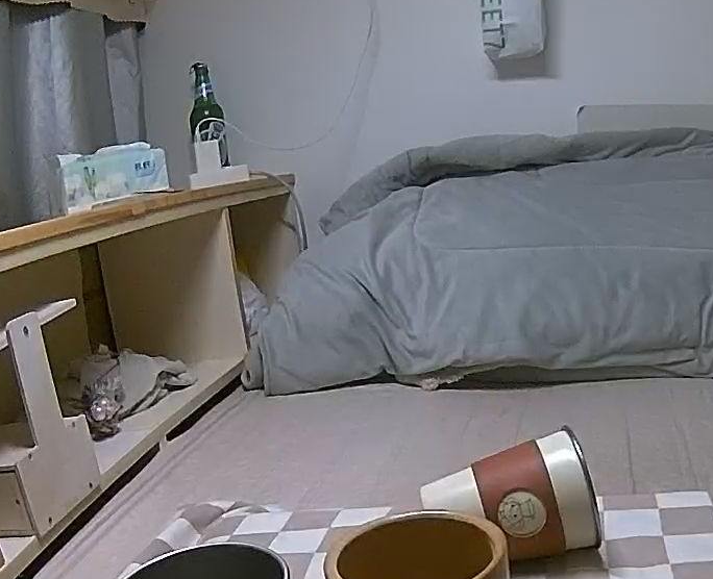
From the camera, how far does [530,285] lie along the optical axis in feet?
3.586

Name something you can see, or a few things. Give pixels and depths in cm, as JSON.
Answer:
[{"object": "tipped cup", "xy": [523, 495], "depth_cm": 45.0}]

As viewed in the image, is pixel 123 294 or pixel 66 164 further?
pixel 123 294

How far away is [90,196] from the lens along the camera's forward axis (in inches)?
44.05

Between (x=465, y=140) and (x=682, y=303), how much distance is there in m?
0.518

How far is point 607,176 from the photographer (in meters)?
1.261

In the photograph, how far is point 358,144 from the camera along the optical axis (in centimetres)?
152.4

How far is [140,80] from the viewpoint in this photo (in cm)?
160.1

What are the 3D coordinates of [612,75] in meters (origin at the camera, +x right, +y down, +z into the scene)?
(0.457, -0.426, 1.393)

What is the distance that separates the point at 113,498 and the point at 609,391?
66.0 cm

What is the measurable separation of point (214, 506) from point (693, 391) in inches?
26.09

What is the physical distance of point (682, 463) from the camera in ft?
2.489

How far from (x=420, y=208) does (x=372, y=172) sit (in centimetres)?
19.2

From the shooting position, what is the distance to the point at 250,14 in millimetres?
1528

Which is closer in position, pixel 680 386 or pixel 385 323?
pixel 680 386

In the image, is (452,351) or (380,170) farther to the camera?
(380,170)

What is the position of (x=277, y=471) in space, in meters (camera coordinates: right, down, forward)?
(-0.090, 0.199, 0.852)

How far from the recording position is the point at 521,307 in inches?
42.57
